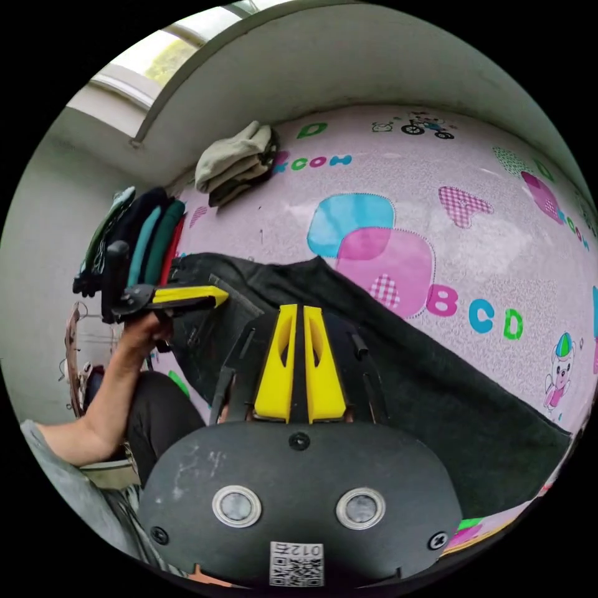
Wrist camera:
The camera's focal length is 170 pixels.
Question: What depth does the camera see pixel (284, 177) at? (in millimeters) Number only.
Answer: 427

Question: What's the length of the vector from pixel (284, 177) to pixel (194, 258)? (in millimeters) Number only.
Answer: 352

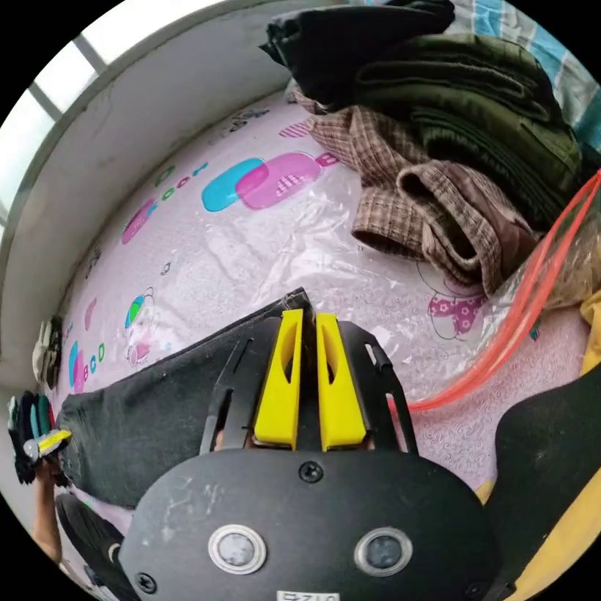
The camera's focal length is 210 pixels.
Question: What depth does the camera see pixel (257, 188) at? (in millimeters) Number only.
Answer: 384

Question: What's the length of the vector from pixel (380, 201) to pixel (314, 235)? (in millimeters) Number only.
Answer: 109

